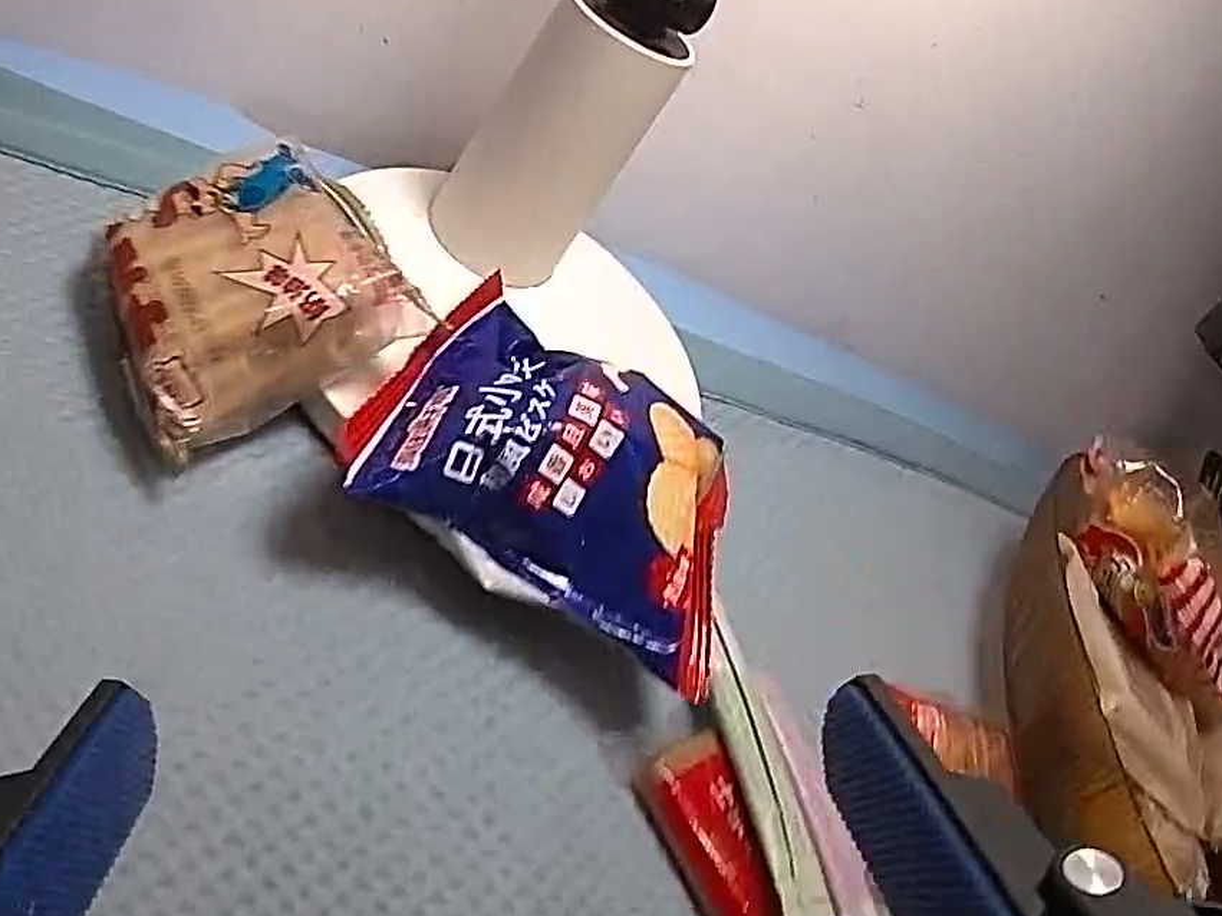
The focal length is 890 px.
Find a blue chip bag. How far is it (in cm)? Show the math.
Location: (566, 465)
Opposite edges: (401, 371), (711, 561)
Apparent span = √((711 − 401)² + (561 − 371)²) = 364 px
Actual span ≈ 9.4 cm
Depth = focal length × actual span / apparent span = 890 × 9.4 / 364 = 23.0 cm
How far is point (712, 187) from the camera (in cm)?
37.5
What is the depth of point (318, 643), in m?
0.211
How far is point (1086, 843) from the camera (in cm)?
23.3
